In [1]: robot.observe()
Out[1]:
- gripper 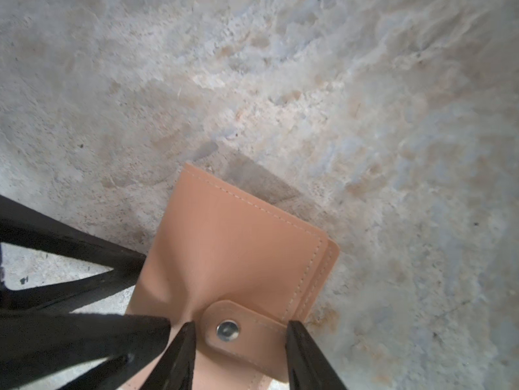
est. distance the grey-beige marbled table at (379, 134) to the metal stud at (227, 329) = 10.0 centimeters.
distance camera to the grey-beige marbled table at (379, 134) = 10.4 centimeters.
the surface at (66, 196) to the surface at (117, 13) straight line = 10.3 centimeters.
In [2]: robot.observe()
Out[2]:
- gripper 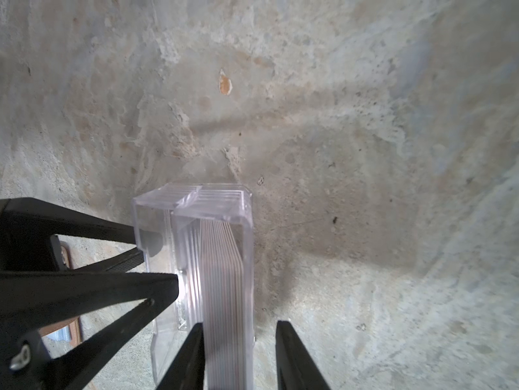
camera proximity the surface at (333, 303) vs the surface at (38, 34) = The surface at (333, 303).
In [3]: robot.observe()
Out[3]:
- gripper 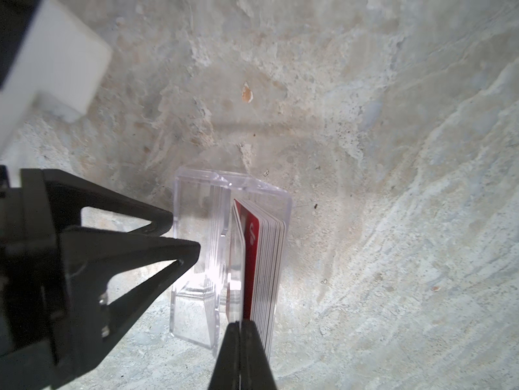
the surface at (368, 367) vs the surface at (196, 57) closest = The surface at (196, 57).
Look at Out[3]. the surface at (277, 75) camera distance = 16.2 centimeters.
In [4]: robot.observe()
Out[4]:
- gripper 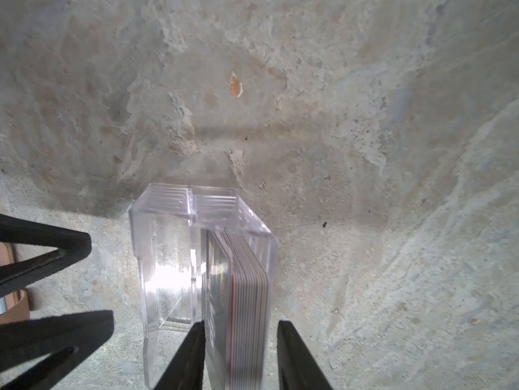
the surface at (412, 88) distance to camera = 12.5 centimeters.
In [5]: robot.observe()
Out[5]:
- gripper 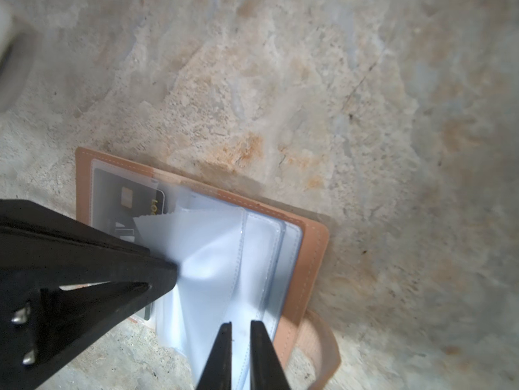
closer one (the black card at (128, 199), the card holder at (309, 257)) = The card holder.
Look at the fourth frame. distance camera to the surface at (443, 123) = 12.8 centimeters.
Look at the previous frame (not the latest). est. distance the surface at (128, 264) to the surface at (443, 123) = 21.2 centimeters.
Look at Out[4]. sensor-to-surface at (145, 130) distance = 13.4 centimeters.
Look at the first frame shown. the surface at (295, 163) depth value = 10.8 centimeters.
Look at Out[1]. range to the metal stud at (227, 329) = 8.3 centimeters.
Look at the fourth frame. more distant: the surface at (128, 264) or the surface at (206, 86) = The surface at (128, 264).
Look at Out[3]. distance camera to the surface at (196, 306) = 18.6 centimeters.
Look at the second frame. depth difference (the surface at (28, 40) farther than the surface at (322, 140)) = 4.7 centimeters.
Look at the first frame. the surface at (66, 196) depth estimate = 12.5 centimeters.
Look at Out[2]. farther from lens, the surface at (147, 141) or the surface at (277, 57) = The surface at (147, 141).
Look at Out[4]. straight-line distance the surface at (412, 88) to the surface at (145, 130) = 15.1 centimeters.
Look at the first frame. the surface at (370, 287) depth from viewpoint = 10.2 centimeters.
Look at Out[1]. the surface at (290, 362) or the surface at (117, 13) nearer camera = The surface at (290, 362).
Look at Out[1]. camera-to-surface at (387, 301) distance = 10.1 centimeters.
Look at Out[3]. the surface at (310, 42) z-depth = 15.9 centimeters.
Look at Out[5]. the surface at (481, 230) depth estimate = 8.7 centimeters.
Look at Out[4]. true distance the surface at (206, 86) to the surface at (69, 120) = 9.3 centimeters.
